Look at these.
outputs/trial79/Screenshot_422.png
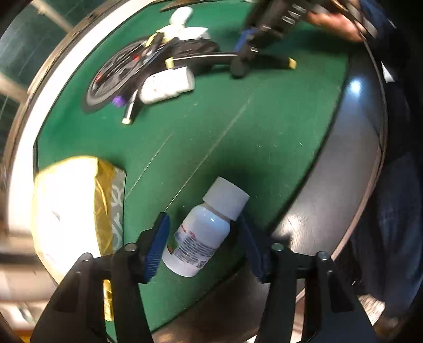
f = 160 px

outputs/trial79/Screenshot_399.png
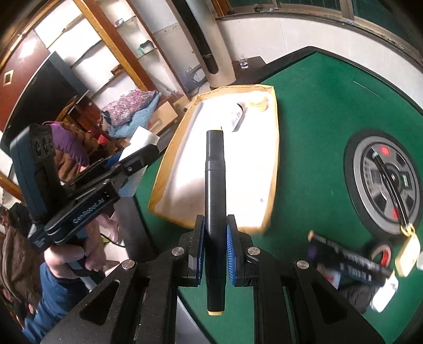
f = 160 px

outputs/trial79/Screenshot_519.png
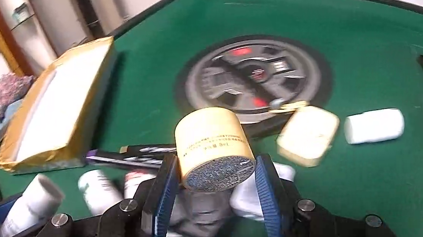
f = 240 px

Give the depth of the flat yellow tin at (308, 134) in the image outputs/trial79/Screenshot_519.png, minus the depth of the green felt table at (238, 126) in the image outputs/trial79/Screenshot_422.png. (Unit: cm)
6.3 centimeters
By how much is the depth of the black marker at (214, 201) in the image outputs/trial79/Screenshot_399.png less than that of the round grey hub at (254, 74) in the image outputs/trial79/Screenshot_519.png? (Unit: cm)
21.7 centimeters
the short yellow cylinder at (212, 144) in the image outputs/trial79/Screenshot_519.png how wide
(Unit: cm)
about 3.6 centimeters
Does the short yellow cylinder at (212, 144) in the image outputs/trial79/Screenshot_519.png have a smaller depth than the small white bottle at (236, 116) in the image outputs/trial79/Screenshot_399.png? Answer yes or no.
yes
